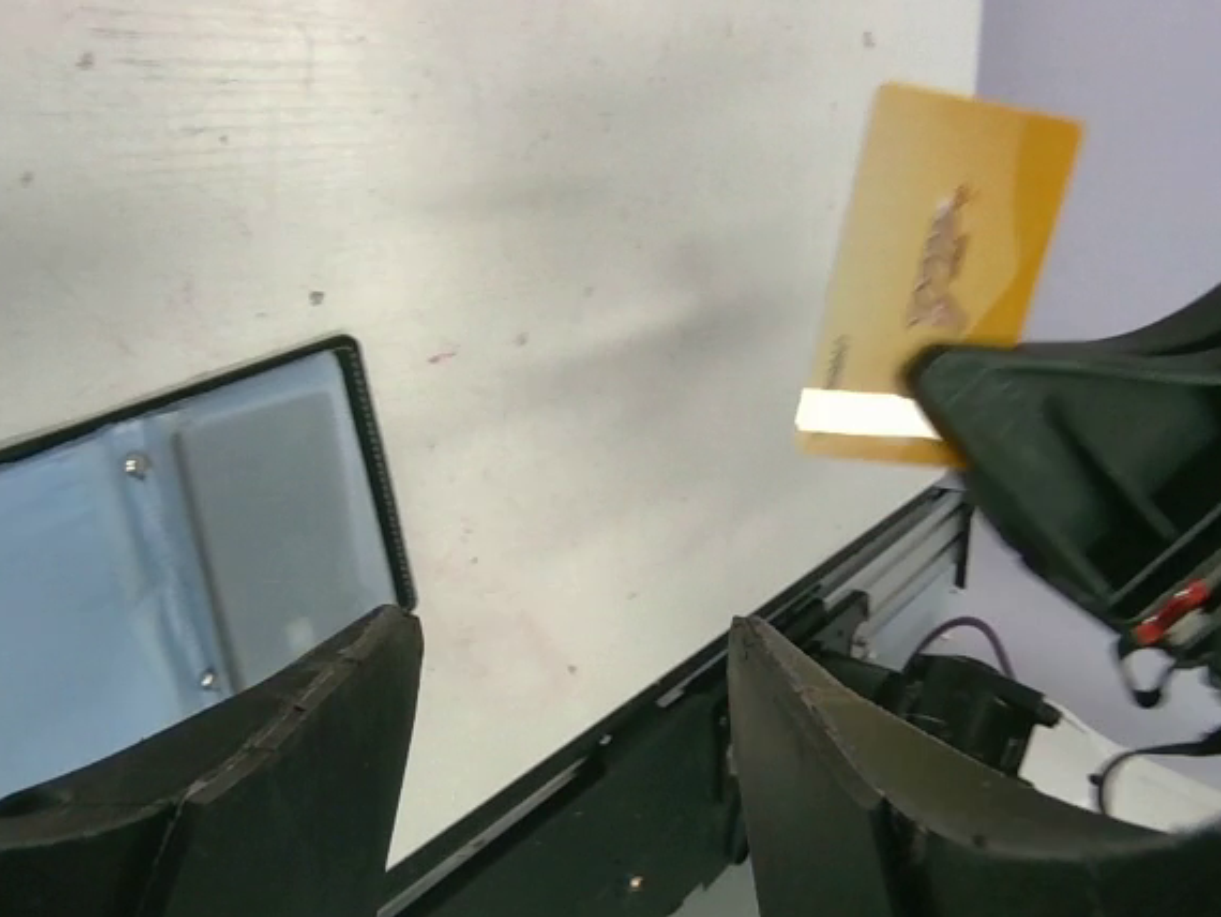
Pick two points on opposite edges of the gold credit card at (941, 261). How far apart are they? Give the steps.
Real size ≈ 8.2 cm
Edge pixels: (892, 460), (981, 102)
Apparent size = √((981 − 892)² + (460 − 102)²) = 369 px
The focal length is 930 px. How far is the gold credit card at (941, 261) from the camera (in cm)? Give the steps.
Distance = focal length × real size / apparent size = 930 × 8.2 / 369 = 20.7 cm
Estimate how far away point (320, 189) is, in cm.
28.6
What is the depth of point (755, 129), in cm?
46.0
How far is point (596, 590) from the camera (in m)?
0.436
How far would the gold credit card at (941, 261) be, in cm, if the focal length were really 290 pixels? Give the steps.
Distance = focal length × real size / apparent size = 290 × 8.2 / 369 = 6.4 cm
